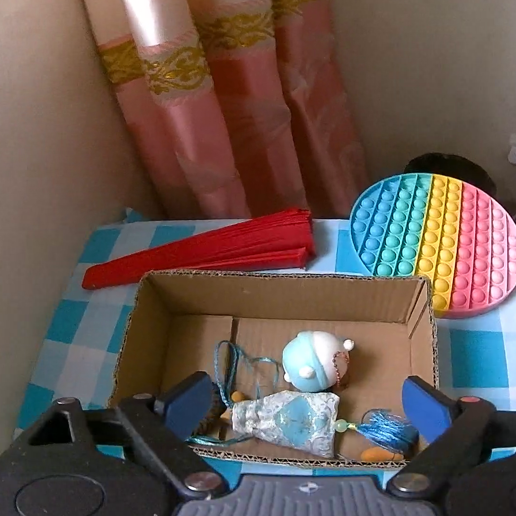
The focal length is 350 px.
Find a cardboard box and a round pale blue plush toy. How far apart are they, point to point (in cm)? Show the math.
Cardboard box: at (273, 290), depth ≈ 27.1 cm
Round pale blue plush toy: at (316, 361), depth ≈ 24.2 cm
Difference in the image plane ≈ 5.9 cm
Depth difference = 27.1 − 24.2 = 2.9 cm
Total distance = √(difference in the image plane² + depth difference²) = √(5.9² + 2.9²) = 6.6 cm
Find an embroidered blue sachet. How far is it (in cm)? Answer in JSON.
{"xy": [288, 421], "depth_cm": 23.8}
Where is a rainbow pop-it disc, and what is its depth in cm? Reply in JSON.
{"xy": [439, 243], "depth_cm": 33.5}
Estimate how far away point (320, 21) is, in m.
0.594
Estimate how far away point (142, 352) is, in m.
0.256
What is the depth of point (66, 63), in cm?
28.1
